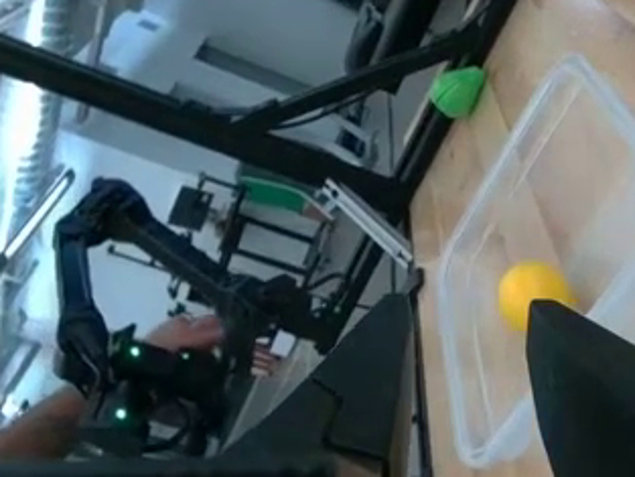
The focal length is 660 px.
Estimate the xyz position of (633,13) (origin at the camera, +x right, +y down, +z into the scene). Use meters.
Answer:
(0.216, -0.154, 0.419)

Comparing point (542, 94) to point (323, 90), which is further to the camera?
point (323, 90)

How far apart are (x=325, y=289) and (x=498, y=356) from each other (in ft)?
1.869

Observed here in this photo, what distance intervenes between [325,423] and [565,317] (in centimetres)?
4.5

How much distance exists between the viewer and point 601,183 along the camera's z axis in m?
0.395

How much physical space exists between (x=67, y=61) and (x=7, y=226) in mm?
4115

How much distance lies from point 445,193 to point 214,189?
4371 millimetres

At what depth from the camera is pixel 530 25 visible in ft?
1.983

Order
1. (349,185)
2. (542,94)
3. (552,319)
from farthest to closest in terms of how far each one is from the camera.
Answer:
(349,185), (542,94), (552,319)

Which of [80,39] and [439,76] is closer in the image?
[439,76]

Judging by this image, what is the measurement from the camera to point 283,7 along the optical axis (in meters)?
4.898

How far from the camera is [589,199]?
40.3cm

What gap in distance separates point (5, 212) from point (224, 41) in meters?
1.910

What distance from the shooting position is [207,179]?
492.5 centimetres

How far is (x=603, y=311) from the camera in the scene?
0.775 feet

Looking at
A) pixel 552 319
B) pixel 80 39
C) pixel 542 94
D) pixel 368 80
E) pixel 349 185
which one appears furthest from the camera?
pixel 80 39

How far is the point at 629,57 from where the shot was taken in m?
0.407

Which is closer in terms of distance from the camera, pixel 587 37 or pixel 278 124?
pixel 587 37

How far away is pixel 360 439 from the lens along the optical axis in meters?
0.062

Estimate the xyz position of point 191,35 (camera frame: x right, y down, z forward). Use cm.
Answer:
(-91.6, -150.6, 495.0)

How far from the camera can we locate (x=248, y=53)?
501.5cm

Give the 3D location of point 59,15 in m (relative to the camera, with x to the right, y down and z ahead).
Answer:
(-1.622, -1.424, 4.332)

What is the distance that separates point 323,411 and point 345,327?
2.891 ft
